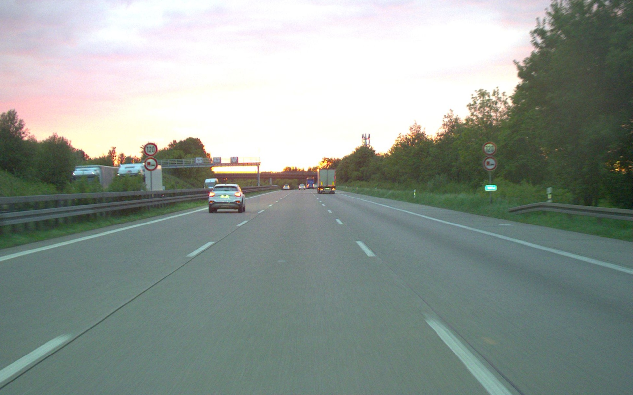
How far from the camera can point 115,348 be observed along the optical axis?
10.5 meters

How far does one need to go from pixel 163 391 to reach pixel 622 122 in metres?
42.0

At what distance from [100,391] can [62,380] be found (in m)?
0.67

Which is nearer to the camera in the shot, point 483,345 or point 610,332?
point 483,345

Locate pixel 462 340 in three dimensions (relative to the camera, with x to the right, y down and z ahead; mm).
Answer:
(1453, 1433, 11077)

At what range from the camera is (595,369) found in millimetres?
9329

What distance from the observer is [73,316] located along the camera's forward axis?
42.2 ft

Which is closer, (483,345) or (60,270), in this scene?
(483,345)

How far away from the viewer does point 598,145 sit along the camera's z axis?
49.7m

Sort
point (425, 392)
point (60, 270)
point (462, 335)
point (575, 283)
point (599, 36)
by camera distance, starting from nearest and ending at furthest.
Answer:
point (425, 392)
point (462, 335)
point (575, 283)
point (60, 270)
point (599, 36)

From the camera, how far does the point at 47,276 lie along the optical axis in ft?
60.1

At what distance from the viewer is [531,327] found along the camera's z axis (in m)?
12.1

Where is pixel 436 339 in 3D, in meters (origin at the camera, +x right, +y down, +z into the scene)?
(1.20, 1.43, 11.08)

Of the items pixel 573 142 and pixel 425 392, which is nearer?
pixel 425 392

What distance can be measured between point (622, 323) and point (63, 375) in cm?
638

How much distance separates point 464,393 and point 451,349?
2.23 metres

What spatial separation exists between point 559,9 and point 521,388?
159 feet

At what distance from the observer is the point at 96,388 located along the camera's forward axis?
8.42 m

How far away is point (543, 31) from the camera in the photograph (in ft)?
179

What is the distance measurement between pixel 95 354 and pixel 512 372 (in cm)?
370

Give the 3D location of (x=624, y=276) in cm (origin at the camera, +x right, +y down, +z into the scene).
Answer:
(509, 134, 1853)

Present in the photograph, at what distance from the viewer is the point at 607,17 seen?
48.3m

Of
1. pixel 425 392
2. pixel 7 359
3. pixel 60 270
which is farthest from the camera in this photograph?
pixel 60 270
